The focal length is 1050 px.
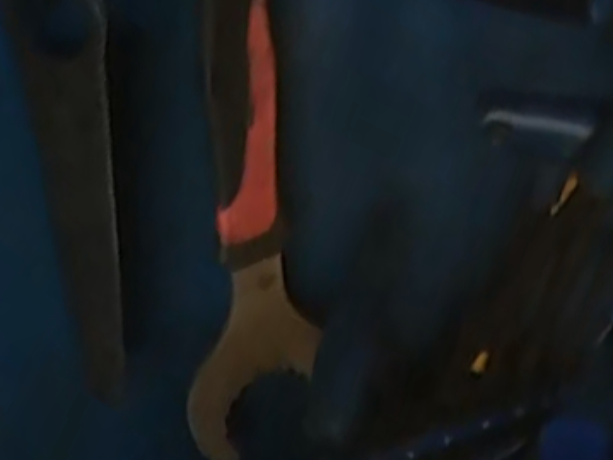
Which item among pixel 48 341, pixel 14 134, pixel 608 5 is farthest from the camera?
pixel 48 341

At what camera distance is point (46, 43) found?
0.381 metres

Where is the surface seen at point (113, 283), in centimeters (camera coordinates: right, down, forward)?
(-7.5, 2.1, 41.8)

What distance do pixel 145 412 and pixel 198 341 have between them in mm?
42

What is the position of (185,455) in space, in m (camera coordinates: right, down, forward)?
(-0.056, 0.104, 0.487)

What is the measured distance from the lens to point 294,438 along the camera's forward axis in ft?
1.635

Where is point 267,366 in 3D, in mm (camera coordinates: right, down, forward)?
(-18, 62, 478)

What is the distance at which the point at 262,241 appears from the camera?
45.3cm

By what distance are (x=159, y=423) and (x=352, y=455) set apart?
0.094 metres

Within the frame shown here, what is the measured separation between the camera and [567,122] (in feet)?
1.273

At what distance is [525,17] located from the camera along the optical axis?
47.4 centimetres

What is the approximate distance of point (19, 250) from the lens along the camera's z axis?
1.439 ft

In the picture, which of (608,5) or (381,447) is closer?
(608,5)

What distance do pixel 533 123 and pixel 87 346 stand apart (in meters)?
0.203

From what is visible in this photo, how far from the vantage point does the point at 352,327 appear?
0.491m

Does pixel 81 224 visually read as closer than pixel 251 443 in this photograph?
Yes

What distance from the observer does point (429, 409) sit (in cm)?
50.3

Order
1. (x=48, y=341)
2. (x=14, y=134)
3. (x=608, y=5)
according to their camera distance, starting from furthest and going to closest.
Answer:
(x=48, y=341) > (x=14, y=134) > (x=608, y=5)

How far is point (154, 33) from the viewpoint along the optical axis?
1.357ft

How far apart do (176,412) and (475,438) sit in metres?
0.148

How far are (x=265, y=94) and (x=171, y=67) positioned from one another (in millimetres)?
38

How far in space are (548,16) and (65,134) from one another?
0.214 metres

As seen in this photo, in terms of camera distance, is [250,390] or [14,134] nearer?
[14,134]
